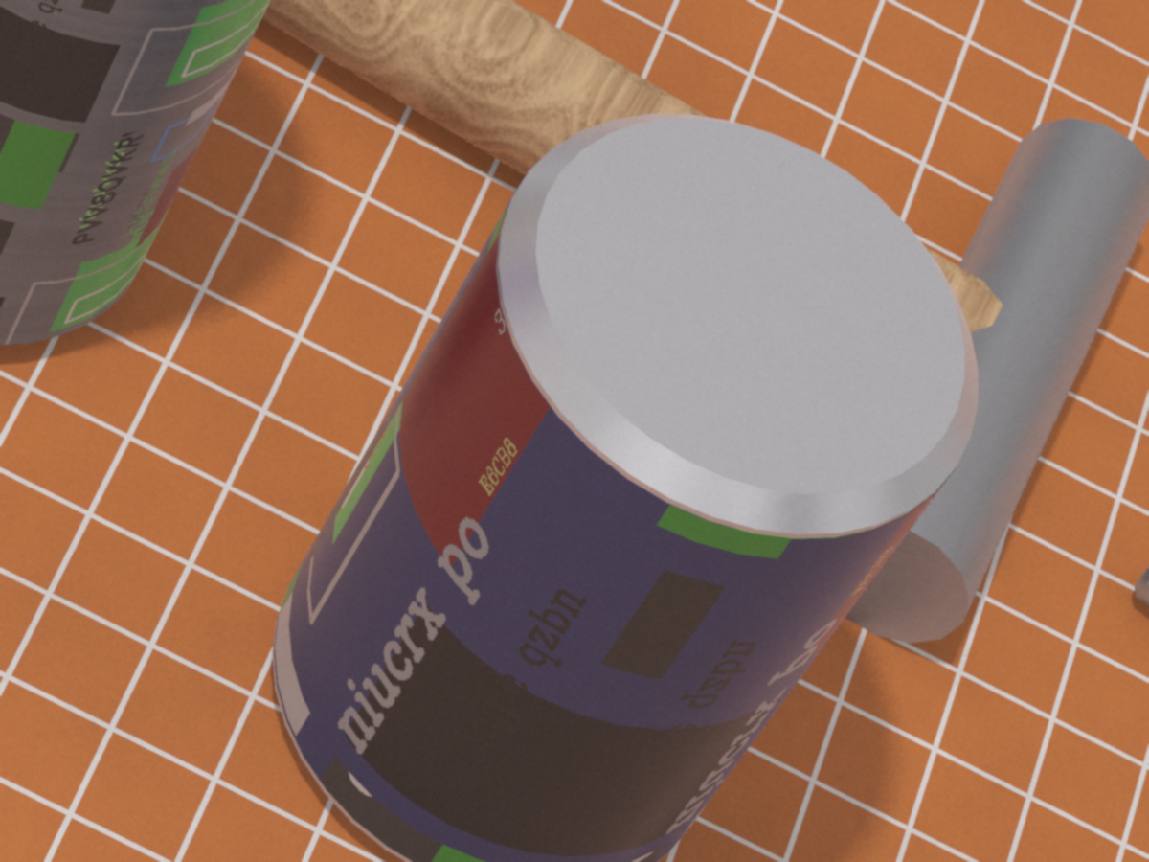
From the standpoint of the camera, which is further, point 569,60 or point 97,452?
point 569,60

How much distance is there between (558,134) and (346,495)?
11.0 cm

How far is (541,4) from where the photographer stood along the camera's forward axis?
85.1 cm

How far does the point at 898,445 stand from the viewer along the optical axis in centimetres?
66.6

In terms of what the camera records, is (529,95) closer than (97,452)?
No

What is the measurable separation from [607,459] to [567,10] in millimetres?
216

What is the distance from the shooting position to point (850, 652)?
789 millimetres

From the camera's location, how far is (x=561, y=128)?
806 millimetres

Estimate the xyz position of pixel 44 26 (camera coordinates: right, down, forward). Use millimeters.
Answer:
(-77, -59, 693)

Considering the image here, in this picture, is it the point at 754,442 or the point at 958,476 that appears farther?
the point at 958,476

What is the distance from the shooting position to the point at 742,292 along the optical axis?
0.673 metres

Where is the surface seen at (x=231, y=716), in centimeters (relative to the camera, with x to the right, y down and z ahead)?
(-5.3, 4.4, 73.5)

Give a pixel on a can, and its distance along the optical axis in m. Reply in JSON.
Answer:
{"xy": [622, 497], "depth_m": 0.654}

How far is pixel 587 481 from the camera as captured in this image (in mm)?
656

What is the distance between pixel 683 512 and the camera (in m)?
0.652

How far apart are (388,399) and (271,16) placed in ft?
0.245

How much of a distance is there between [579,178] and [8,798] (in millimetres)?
130

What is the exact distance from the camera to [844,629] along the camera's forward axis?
2.595ft
